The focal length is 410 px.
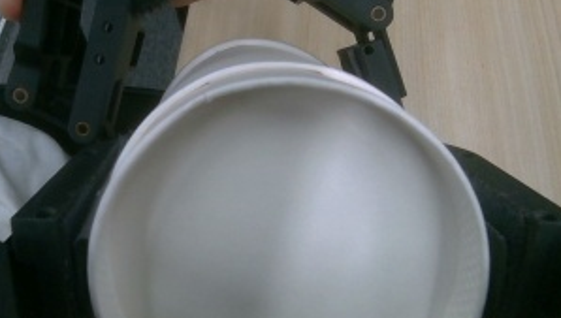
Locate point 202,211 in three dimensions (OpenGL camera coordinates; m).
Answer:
(-0.013, -0.009, -0.069)

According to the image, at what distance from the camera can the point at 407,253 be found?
0.246 ft

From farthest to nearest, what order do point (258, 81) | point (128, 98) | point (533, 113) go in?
point (128, 98) → point (533, 113) → point (258, 81)

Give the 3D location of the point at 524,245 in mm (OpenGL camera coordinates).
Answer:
(40, -14, -73)

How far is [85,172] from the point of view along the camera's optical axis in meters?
0.077

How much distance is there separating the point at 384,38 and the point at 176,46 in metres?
0.878

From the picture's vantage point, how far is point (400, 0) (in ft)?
0.866

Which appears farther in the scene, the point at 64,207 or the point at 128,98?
the point at 128,98

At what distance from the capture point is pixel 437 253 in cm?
7.5

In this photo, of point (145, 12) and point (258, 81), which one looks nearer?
point (258, 81)

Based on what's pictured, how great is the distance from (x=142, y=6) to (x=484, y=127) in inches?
7.68

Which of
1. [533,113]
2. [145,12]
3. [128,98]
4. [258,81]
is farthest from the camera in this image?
[128,98]

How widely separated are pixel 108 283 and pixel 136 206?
1.4 centimetres

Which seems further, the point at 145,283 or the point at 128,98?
the point at 128,98

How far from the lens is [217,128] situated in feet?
0.211

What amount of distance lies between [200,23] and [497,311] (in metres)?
0.230

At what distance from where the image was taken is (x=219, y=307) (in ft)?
0.239

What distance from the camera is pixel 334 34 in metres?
0.257

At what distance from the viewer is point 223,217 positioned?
0.069m

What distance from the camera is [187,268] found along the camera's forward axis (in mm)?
71

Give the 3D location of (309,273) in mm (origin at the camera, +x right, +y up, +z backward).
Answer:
(5, -20, -74)

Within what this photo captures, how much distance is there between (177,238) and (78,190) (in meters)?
0.020

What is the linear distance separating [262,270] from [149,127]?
0.032 m
